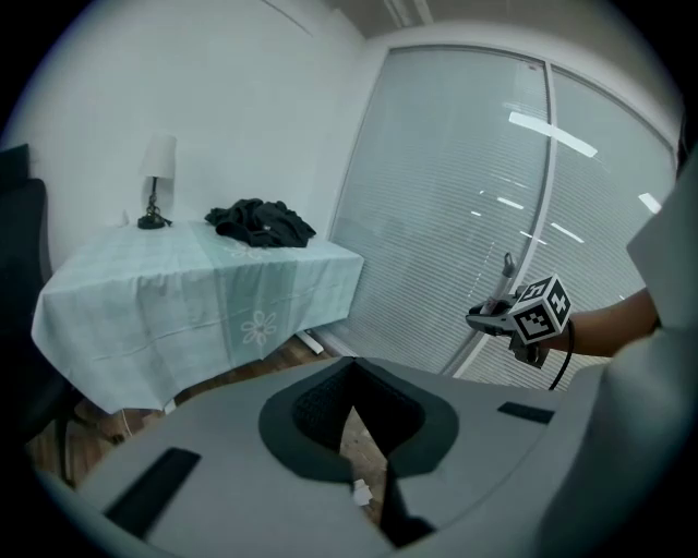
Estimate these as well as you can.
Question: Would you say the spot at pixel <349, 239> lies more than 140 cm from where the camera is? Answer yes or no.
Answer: No.

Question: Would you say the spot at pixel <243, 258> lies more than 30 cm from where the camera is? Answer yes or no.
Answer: Yes.

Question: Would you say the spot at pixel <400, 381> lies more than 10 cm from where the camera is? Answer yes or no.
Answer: No.

